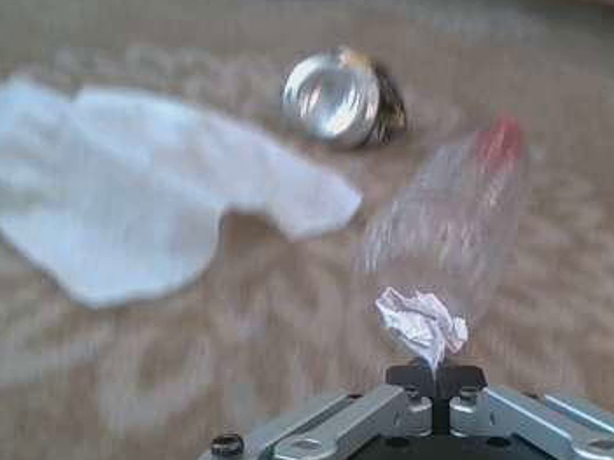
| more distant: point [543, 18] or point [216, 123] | point [543, 18] |
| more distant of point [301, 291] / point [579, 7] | point [579, 7] |
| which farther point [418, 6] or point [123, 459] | point [418, 6] |
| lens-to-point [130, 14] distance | 66.6 cm |
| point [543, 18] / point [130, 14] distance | 67.6 cm |
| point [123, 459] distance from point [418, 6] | 84.4 cm |
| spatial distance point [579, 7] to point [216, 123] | 102.2 cm |
